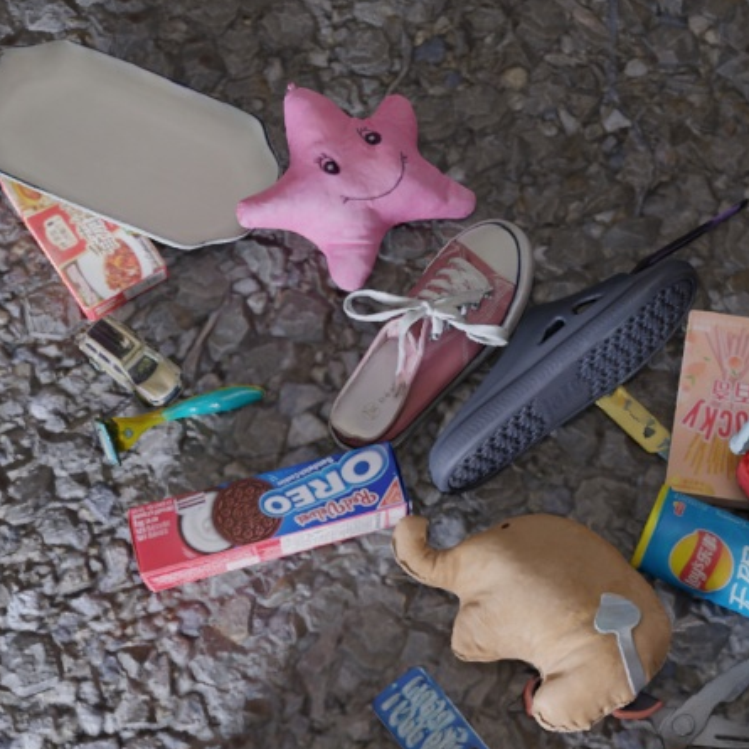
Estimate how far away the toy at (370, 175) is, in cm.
129.1
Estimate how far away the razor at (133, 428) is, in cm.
122.4
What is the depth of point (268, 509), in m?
1.151
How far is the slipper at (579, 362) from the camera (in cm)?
121.5
